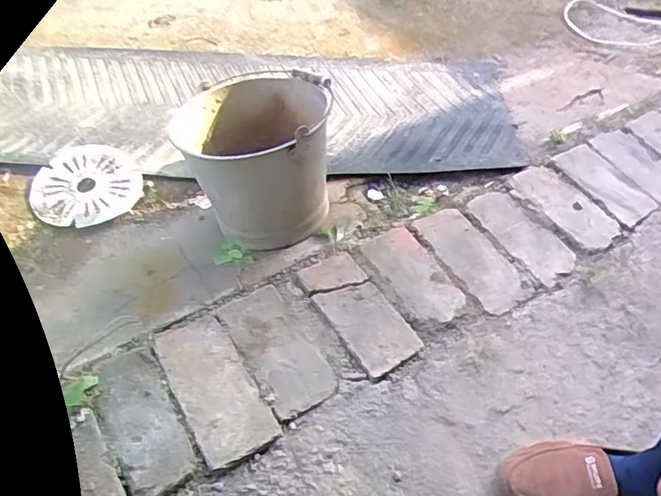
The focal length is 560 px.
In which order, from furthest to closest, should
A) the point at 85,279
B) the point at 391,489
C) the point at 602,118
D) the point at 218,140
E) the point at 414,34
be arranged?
the point at 414,34
the point at 602,118
the point at 218,140
the point at 85,279
the point at 391,489

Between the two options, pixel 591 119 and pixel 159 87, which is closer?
pixel 591 119

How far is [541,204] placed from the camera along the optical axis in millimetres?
1103

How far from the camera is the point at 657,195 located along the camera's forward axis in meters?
1.125

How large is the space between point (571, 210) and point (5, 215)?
3.845 ft

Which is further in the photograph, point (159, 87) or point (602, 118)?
point (159, 87)

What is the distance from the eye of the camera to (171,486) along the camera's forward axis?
75.5 cm

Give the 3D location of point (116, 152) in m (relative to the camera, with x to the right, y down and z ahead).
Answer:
(-0.502, -0.225, 1.315)

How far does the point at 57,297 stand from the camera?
1.054 m

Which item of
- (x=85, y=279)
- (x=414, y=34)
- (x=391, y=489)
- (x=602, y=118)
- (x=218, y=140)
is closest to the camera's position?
(x=391, y=489)

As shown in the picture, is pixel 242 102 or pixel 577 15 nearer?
pixel 242 102

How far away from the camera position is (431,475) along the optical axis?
30.78 inches

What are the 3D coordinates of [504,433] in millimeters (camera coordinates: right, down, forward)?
(256, 273, 822)

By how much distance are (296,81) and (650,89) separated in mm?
910

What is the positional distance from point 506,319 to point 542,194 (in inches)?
11.93

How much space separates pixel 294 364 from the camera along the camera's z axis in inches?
34.78

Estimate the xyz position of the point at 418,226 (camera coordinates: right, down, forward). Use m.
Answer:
(0.166, -0.041, 1.058)

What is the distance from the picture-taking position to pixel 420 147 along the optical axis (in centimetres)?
129.6

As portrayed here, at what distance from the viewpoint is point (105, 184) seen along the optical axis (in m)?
1.238

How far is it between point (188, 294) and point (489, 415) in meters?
0.553

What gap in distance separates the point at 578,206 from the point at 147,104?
1079 mm

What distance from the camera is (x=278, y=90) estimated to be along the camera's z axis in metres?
1.140

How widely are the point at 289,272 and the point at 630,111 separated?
0.906 metres
